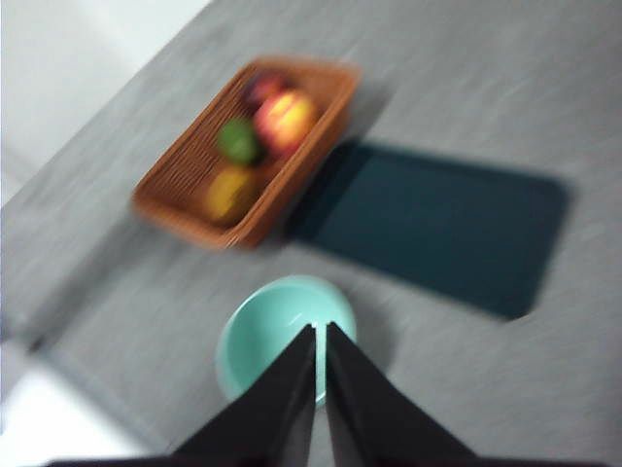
Query: how far the green fruit at (236, 140) from gripper fingers
Result: 17.7 in
Query: Determine if the end effector, advanced 5 in along its pointing direction, would still be short of the bowl at (293, 302).
Result: Yes
Query: Please say if the bowl at (293, 302) is on the left or right of the tool.
Result: Left
